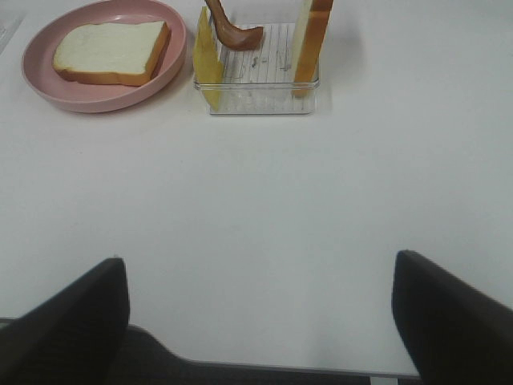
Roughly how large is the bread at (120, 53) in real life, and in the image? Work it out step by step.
Physical size ≈ 12.9 cm
Edges: (54, 53), (160, 53)
Size in the image = 160 - 54 = 106 px
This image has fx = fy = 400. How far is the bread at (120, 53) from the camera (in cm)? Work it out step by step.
Depth = focal length * physical size / size in the image = 400 * 12.9 / 106 = 48.7 cm
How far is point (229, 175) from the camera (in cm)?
40.5
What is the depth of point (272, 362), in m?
0.303
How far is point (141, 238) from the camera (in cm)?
37.2
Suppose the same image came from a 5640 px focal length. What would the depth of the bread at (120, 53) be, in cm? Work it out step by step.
Depth = focal length * physical size / size in the image = 5640 * 12.9 / 106 = 686.4 cm
